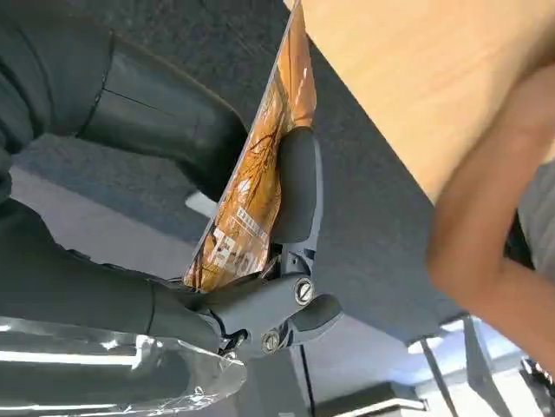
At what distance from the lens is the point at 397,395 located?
4709 mm

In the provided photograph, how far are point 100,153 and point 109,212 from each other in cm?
31.2

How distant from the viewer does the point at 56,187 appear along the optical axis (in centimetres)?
133.0

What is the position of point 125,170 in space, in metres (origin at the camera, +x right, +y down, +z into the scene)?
(-0.548, -0.136, 1.336)

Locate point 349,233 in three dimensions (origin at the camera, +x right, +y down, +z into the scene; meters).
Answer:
(0.364, 0.126, 1.927)

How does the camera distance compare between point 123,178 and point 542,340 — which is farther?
point 123,178

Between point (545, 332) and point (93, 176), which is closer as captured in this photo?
point (545, 332)

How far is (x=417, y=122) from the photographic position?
0.392m

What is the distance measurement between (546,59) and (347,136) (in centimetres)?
102.9

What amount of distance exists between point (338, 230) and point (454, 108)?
4.995 feet

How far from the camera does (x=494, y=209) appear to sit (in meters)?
0.420

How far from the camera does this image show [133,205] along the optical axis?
4.863 ft

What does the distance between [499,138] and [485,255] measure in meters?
0.135

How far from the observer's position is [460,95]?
0.376 meters

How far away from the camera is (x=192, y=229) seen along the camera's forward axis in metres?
1.682

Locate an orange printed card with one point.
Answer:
(256, 182)

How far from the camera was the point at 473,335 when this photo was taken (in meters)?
3.166

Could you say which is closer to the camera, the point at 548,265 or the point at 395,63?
the point at 395,63
